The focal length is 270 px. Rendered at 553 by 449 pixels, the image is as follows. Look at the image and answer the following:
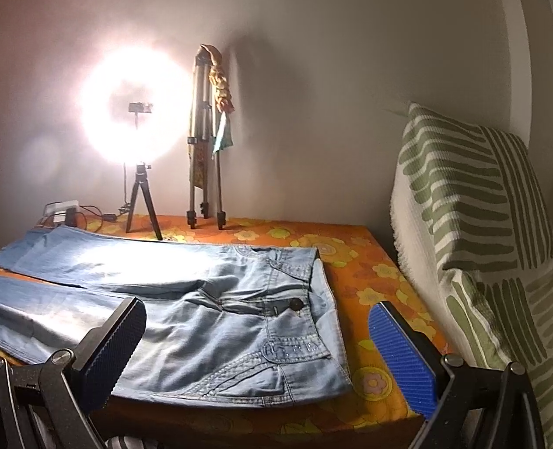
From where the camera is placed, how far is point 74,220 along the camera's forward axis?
0.714 m

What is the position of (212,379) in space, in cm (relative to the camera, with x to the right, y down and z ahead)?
(-7.8, 20.0, 29.6)

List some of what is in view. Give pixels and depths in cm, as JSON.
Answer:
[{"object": "bed", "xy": [363, 263], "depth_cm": 63.6}]

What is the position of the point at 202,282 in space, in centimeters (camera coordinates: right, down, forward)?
(-13.0, 10.3, 45.3)

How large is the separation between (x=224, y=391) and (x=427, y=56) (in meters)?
1.016

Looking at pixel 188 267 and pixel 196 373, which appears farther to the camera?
pixel 188 267

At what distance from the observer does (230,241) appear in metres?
0.709

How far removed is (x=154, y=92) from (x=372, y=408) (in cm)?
88.8

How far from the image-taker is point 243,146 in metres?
0.761

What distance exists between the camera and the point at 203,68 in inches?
24.63

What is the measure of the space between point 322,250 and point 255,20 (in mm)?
682

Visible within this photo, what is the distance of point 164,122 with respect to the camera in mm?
711

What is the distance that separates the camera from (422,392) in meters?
0.067

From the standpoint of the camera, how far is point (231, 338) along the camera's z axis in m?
0.372

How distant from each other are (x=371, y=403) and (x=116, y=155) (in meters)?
0.911

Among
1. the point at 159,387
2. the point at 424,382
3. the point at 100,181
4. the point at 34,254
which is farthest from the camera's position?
the point at 100,181

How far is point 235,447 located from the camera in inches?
9.12

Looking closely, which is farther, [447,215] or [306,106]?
[306,106]
